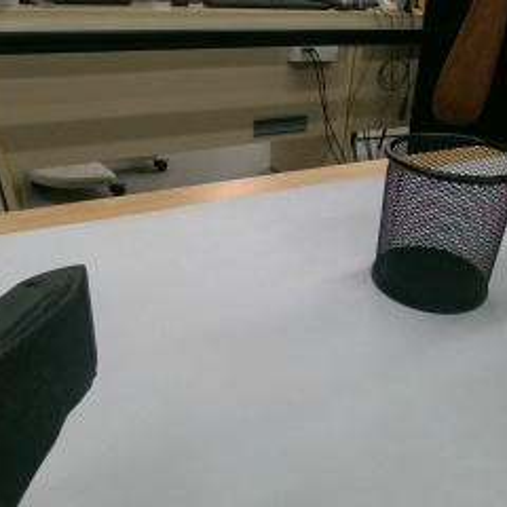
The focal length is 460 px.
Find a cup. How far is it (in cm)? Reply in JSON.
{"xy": [444, 218], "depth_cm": 27.5}
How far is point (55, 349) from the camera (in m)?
0.076
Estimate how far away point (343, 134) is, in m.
1.698
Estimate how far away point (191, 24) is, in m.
1.289
